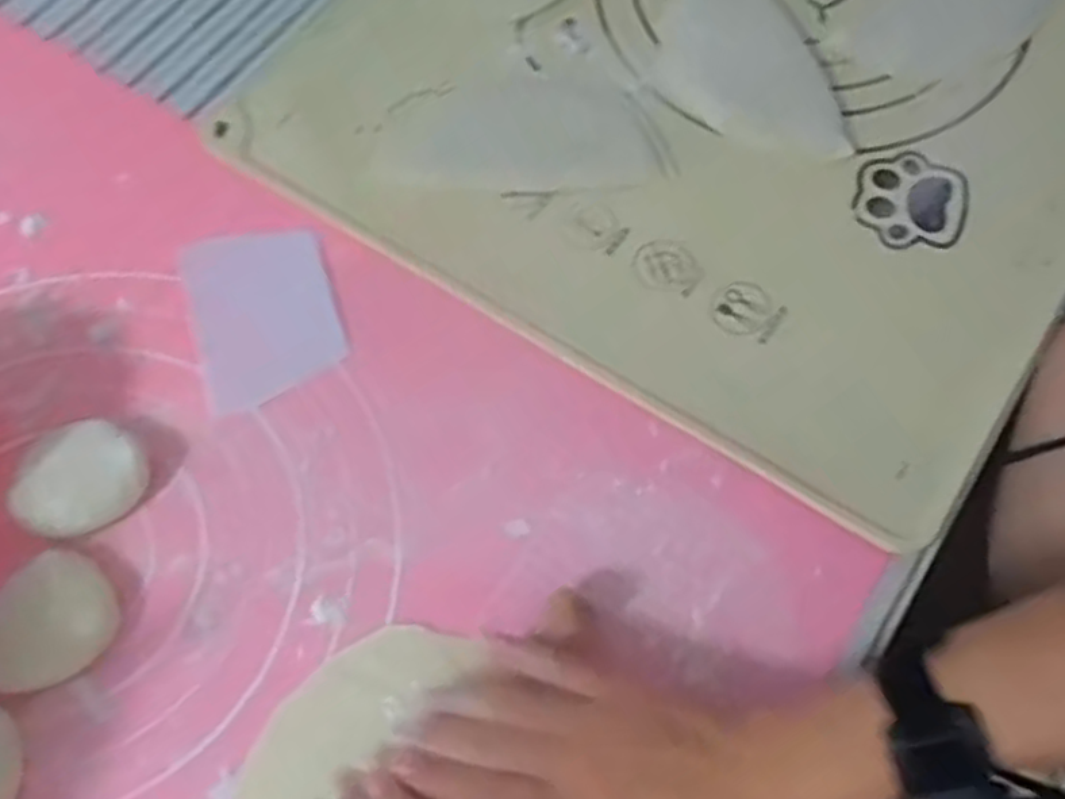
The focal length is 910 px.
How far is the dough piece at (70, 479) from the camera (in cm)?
46.5
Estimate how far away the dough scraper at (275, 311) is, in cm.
51.8
